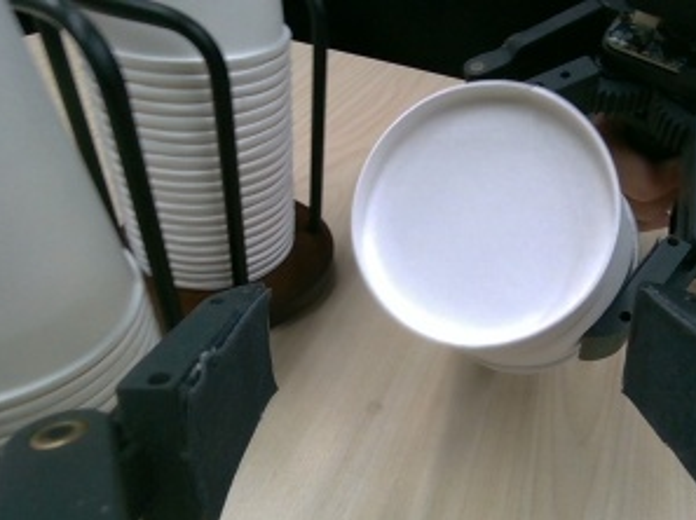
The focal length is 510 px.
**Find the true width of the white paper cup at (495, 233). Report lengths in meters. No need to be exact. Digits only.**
0.06

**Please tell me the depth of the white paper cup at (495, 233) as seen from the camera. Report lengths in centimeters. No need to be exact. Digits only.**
10

